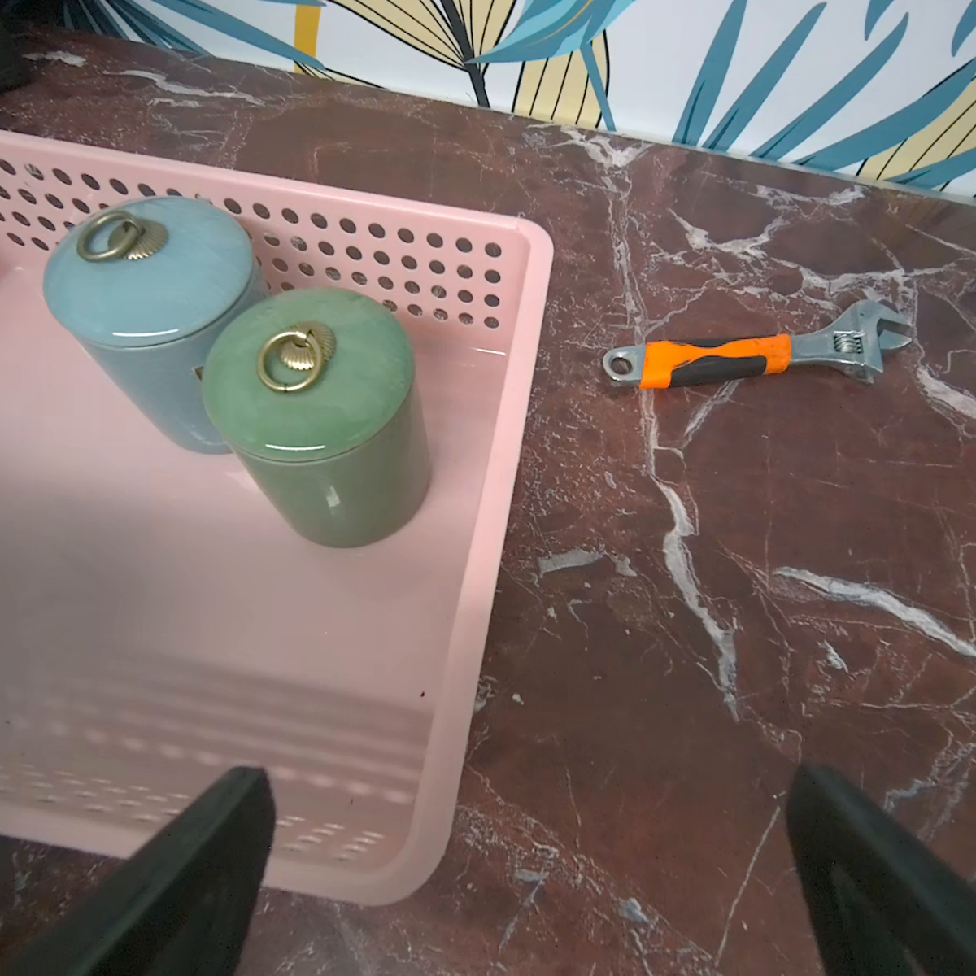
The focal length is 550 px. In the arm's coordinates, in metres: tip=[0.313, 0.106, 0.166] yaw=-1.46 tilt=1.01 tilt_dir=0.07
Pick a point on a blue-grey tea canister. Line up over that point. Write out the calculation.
Blue-grey tea canister: pixel (151, 278)
Spot straight below the gripper: (502, 817)
Offset right in the picture ≈ -0.148 m
Offset up in the picture ≈ 0.168 m
Picture right, in the arm's axes = (cos(yaw), sin(yaw)) = (cos(-1.46), sin(-1.46)) = (0.111, -0.994)
Picture up, in the arm's axes = (-sin(yaw), cos(yaw)) = (0.994, 0.111)
Move = offset right · picture right + offset up · picture up = -0.148 · (0.111, -0.994) + 0.168 · (0.994, 0.111) = (0.151, 0.166) m
Target = tip + move = (0.313, 0.106) + (0.151, 0.166) = (0.464, 0.272) m
Length of the move = √(0.151² + 0.166²) = 0.224 m
Lined up to begin with (within 0.02 m)? 0.224 ≥ 0.02, so no
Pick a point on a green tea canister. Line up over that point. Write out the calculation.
Green tea canister: pixel (311, 380)
Spot straight below the gripper: (502, 817)
Offset right in the picture ≈ -0.077 m
Offset up in the picture ≈ 0.124 m
Picture right, in the arm's axes = (cos(yaw), sin(yaw)) = (cos(-1.46), sin(-1.46)) = (0.111, -0.994)
Picture up, in the arm's axes = (-sin(yaw), cos(yaw)) = (0.994, 0.111)
Move = offset right · picture right + offset up · picture up = -0.077 · (0.111, -0.994) + 0.124 · (0.994, 0.111) = (0.115, 0.090) m
Target = tip + move = (0.313, 0.106) + (0.115, 0.090) = (0.428, 0.196) m
Length of the move = √(0.115² + 0.090²) = 0.146 m
Lined up to begin with (within 0.02 m)? 0.146 ≥ 0.02, so no
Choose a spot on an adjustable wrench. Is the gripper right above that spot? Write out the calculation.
Adjustable wrench: pixel (748, 354)
Spot straight below the gripper: (502, 817)
Offset right in the picture ≈ 0.139 m
Offset up in the picture ≈ 0.226 m
Picture right, in the arm's axes = (cos(yaw), sin(yaw)) = (cos(-1.46), sin(-1.46)) = (0.111, -0.994)
Picture up, in the arm's axes = (-sin(yaw), cos(yaw)) = (0.994, 0.111)
Move = offset right · picture right + offset up · picture up = 0.139 · (0.111, -0.994) + 0.226 · (0.994, 0.111) = (0.240, -0.113) m
Target = tip + move = (0.313, 0.106) + (0.240, -0.113) = (0.553, -0.007) m
Length of the move = √(0.240² + (-0.113)²) = 0.265 m
Lined up (within 0.02 m)? 0.265 ≥ 0.02, so no
